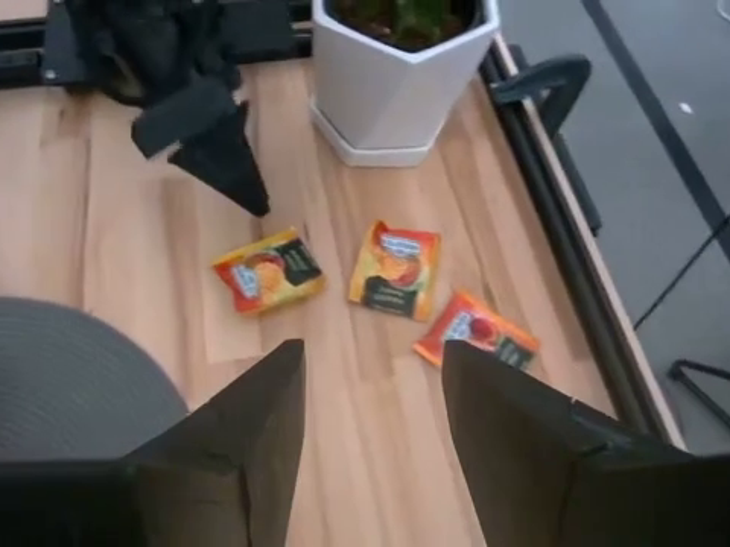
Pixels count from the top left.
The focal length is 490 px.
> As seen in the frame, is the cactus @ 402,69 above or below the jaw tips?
above
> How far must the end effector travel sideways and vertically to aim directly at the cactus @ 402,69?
right: 0.036 m and up: 0.070 m
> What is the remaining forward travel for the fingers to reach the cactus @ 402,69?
0.264 m
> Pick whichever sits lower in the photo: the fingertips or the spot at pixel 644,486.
the spot at pixel 644,486
